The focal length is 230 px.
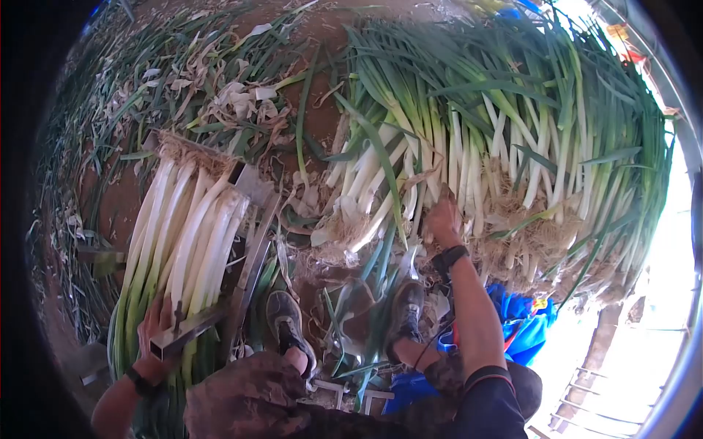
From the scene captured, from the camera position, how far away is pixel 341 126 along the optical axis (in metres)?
0.699

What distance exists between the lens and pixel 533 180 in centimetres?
44.9

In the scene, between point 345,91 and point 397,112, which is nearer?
point 397,112

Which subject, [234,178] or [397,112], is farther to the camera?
[397,112]

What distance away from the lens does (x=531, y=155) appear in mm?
426

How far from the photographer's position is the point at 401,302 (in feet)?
2.118

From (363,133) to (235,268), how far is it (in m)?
0.558

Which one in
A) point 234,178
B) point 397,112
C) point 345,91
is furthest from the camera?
point 345,91

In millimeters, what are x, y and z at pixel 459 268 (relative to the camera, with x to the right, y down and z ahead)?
(174, 86, 394)

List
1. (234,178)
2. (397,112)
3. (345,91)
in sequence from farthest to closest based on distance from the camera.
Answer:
(345,91) → (397,112) → (234,178)

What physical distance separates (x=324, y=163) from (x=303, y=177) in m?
0.081

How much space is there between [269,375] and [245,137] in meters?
0.669

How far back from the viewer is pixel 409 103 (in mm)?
599

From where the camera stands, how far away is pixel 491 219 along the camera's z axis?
1.834 ft

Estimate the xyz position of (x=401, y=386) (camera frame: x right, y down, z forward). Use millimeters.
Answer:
(119, 574, 632)

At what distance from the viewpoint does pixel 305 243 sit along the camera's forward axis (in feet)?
2.119

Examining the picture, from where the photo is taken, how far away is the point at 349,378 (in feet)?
1.975

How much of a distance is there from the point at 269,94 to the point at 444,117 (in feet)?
1.882

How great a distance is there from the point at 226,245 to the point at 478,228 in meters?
0.620

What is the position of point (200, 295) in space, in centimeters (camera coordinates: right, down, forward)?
(-30.0, 13.0, 30.7)

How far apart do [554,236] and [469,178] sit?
29.3cm

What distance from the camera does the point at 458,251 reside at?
1.374ft
